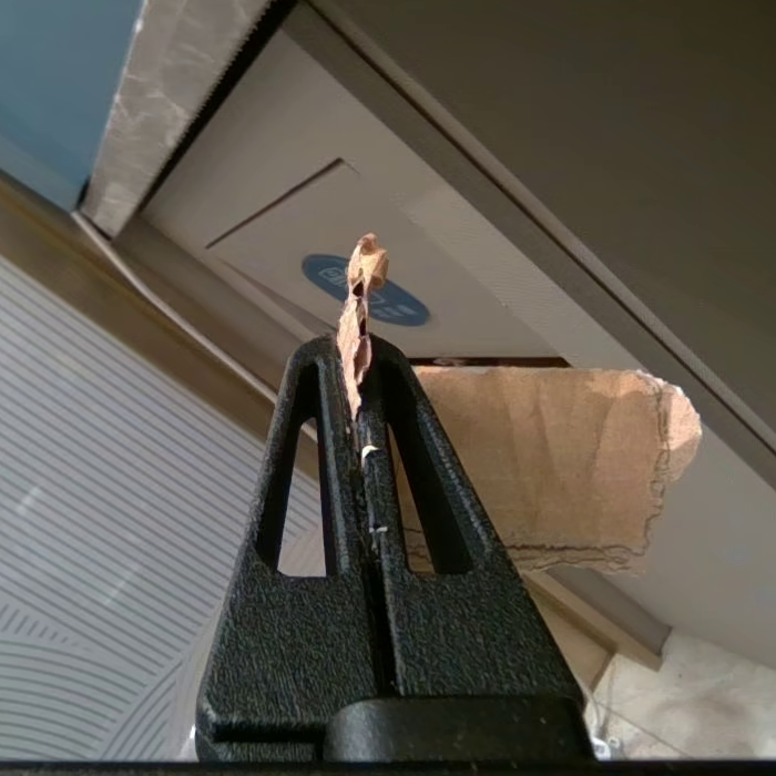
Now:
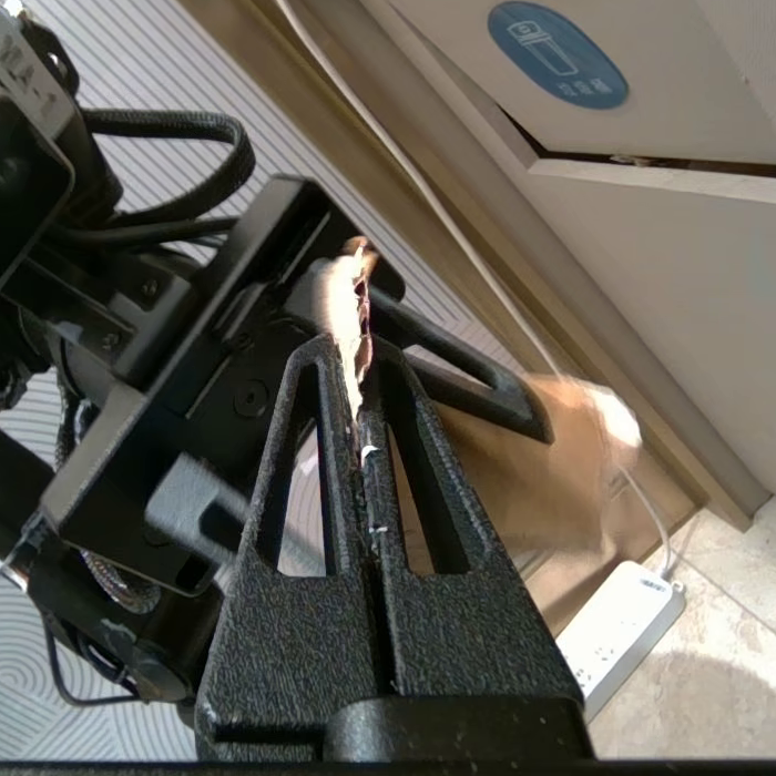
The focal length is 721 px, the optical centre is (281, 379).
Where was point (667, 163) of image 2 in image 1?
[480, 362]
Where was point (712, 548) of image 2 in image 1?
[634, 694]
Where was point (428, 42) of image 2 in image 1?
[260, 285]
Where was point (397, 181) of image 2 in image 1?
[259, 401]
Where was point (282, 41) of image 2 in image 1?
[131, 297]
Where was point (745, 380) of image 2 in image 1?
hidden
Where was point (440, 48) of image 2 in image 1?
[271, 288]
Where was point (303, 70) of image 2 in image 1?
[155, 318]
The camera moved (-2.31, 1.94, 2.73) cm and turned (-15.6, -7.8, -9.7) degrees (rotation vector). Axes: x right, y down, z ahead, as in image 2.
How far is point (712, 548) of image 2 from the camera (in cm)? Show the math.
Match in image 1: (634, 694)
Lens distortion: too large to triangulate
Depth ≈ 88.8 cm
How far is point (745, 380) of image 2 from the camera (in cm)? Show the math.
Match in image 1: hidden, so can't triangulate
Depth ≈ 62.3 cm
